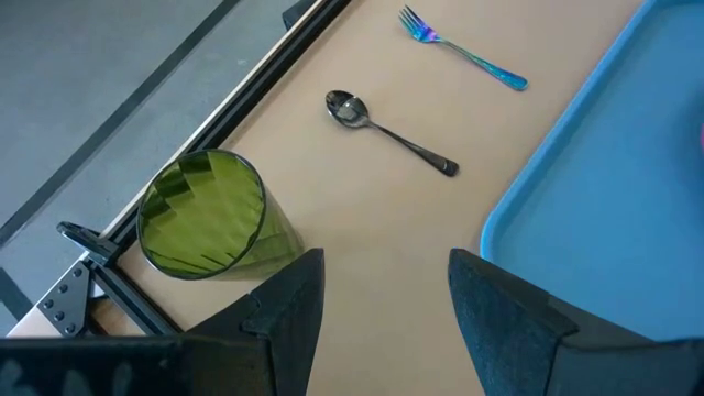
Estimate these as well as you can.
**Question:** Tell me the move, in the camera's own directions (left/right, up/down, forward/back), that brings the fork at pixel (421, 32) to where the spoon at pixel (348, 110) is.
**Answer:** left by 3.7 inches / down by 4.3 inches / back by 1.5 inches

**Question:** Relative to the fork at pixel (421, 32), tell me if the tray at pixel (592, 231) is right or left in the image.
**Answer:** right

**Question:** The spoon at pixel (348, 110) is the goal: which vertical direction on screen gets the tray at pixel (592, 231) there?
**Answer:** up

